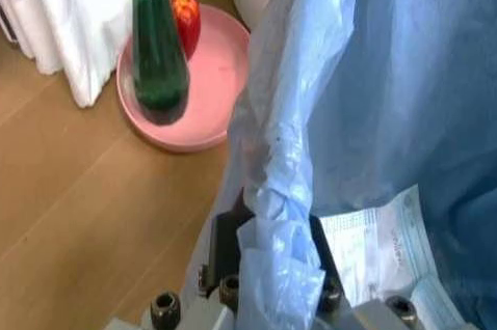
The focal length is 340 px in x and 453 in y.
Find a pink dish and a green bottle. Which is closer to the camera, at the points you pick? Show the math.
Pink dish: pixel (215, 84), depth: about 50.4 cm
Green bottle: pixel (157, 57), depth: about 41.1 cm
Compare the depths: 41.1 < 50.4
Closer to the camera: green bottle
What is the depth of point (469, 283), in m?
0.234
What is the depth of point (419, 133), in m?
0.211
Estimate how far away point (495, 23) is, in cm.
16.7
